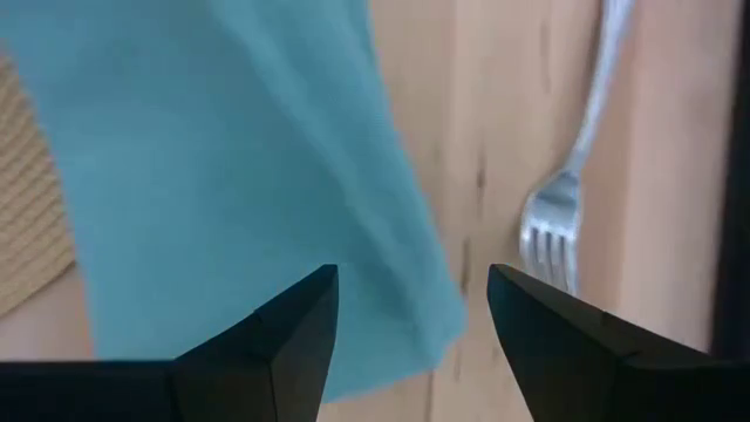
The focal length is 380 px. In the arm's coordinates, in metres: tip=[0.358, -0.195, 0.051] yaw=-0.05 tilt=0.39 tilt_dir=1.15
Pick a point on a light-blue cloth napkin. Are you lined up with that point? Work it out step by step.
Light-blue cloth napkin: pixel (209, 99)
Spot straight below the gripper: (385, 257)
Offset right in the image ≈ -0.069 m
Offset up in the image ≈ 0.062 m
Image right, in the arm's axes = (cos(yaw), sin(yaw)) = (cos(-0.05), sin(-0.05)) = (0.999, -0.050)
Image up, in the arm's axes = (-sin(yaw), cos(yaw)) = (0.050, 0.999)
Move = offset right × image right + offset up × image up = -0.069 × (0.999, -0.050) + 0.062 × (0.050, 0.999) = (-0.066, 0.065) m
Goal = tip + move = (0.358, -0.195) + (-0.066, 0.065) = (0.292, -0.130) m
Length of the move = √((-0.066)² + 0.065²) = 0.093 m
Lined up (within 0.02 m)? 0.093 ≥ 0.02, so no
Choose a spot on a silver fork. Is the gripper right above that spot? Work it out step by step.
Silver fork: pixel (553, 210)
Spot straight below the gripper: (385, 257)
Offset right in the image ≈ 0.077 m
Offset up in the image ≈ 0.020 m
Image right, in the arm's axes = (cos(yaw), sin(yaw)) = (cos(-0.05), sin(-0.05)) = (0.999, -0.050)
Image up, in the arm's axes = (-sin(yaw), cos(yaw)) = (0.050, 0.999)
Move = offset right × image right + offset up × image up = 0.077 × (0.999, -0.050) + 0.020 × (0.050, 0.999) = (0.078, 0.016) m
Goal = tip + move = (0.358, -0.195) + (0.078, 0.016) = (0.436, -0.179) m
Length of the move = √(0.078² + 0.016²) = 0.080 m
Lined up (within 0.02 m)? 0.080 ≥ 0.02, so no
